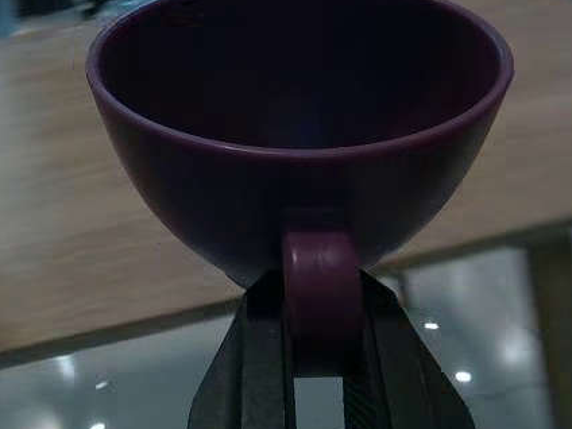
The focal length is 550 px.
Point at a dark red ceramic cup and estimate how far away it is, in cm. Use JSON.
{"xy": [296, 120], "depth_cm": 17.1}
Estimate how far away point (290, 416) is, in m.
0.07
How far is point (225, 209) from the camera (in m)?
0.10
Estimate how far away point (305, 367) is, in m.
0.09
